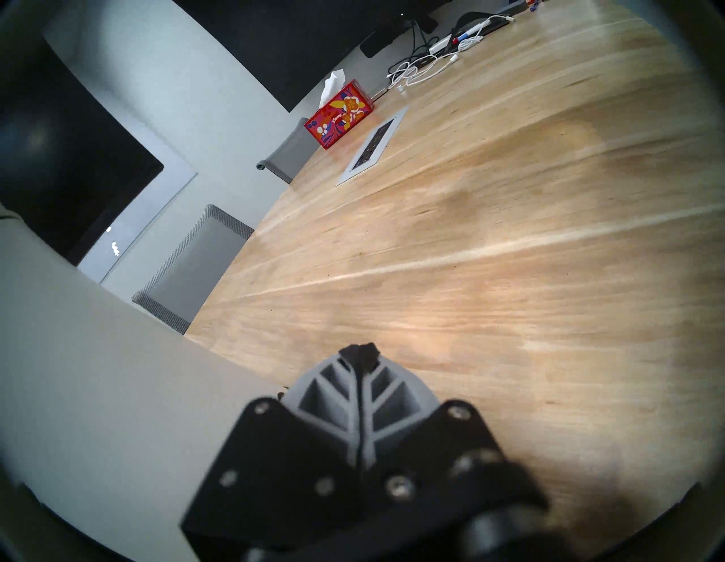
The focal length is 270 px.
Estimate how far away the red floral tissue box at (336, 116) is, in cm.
94.7
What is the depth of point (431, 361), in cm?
17.2
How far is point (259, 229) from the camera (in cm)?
89.2
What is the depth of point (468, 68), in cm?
51.2
